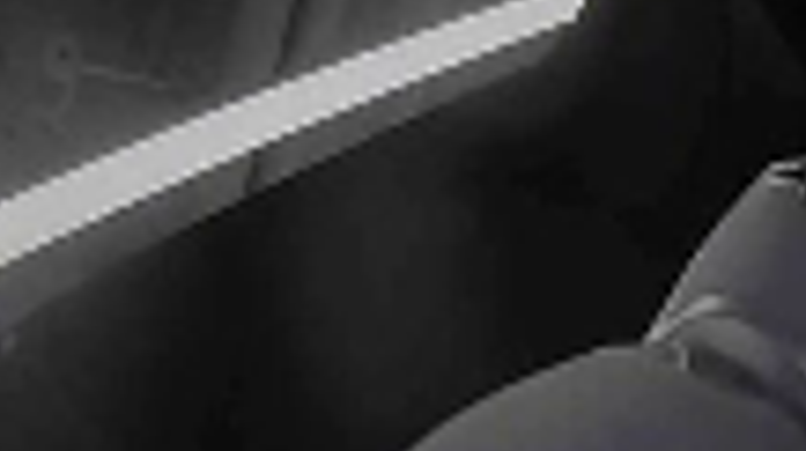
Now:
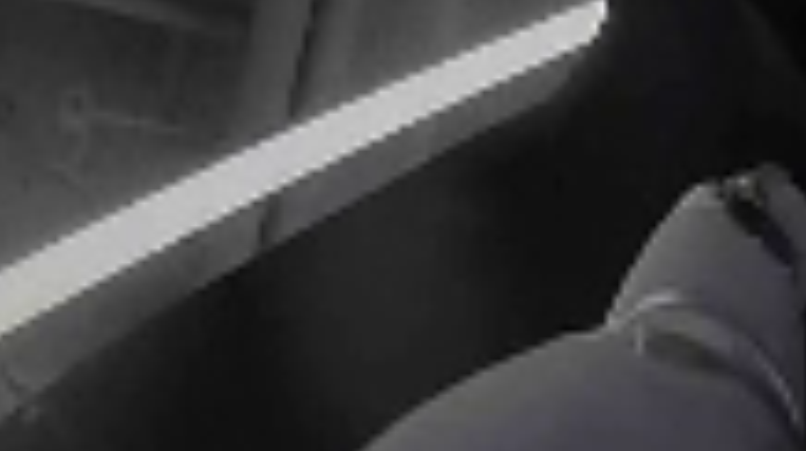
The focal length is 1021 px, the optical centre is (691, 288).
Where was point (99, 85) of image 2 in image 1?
[87, 36]
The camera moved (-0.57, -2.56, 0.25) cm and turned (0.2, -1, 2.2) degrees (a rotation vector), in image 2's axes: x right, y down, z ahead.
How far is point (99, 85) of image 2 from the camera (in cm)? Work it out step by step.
In image 1: (87, 36)
Lens distortion: too large to triangulate
Depth by eye ≈ 216.3 cm
